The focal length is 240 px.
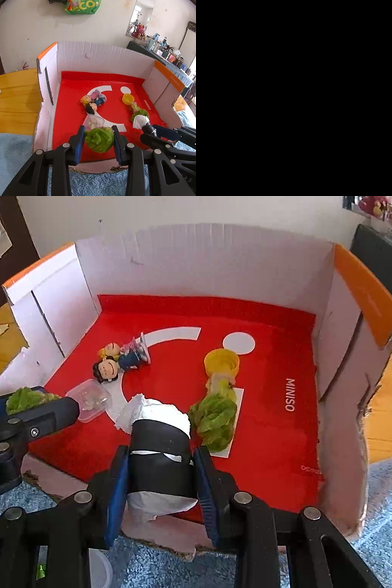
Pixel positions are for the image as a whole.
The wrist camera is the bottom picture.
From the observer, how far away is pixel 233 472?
145mm

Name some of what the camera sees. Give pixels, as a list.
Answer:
- clear plastic container (89, 400)
- clear round lid (100, 573)

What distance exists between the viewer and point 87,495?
0.07m

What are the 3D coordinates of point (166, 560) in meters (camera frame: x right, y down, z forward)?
(-0.014, 0.101, 0.114)

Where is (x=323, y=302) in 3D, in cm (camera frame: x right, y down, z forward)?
(12.7, -8.5, 19.3)

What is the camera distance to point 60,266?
19.6 cm

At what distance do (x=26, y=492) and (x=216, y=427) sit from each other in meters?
0.16

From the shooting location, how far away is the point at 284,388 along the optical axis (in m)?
0.19

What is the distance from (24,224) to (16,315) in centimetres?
147.6

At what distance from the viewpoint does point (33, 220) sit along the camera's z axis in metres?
0.88

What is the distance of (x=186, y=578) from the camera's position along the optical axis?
10.6 cm

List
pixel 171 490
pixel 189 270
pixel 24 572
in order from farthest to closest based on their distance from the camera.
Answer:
pixel 189 270, pixel 171 490, pixel 24 572

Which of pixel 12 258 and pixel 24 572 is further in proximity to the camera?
pixel 12 258

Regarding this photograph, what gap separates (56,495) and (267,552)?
10.6 centimetres

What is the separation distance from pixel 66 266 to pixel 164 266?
111 mm

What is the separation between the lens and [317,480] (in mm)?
131

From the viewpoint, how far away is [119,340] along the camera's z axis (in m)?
0.24

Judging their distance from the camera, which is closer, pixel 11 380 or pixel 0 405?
pixel 0 405
